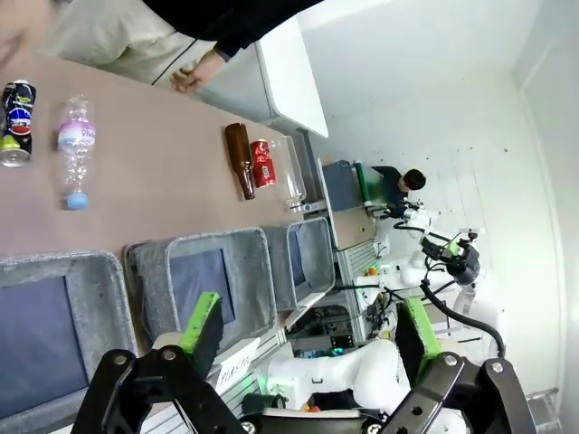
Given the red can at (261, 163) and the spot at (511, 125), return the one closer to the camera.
The red can at (261, 163).
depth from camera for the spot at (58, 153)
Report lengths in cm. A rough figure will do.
40 centimetres, roughly.
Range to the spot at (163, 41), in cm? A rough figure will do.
Close to 59 centimetres.
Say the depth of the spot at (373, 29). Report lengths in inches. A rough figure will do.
Its depth is about 86 inches.
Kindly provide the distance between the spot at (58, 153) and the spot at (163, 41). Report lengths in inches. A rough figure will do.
approx 14 inches
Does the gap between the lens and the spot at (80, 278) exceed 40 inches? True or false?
False.
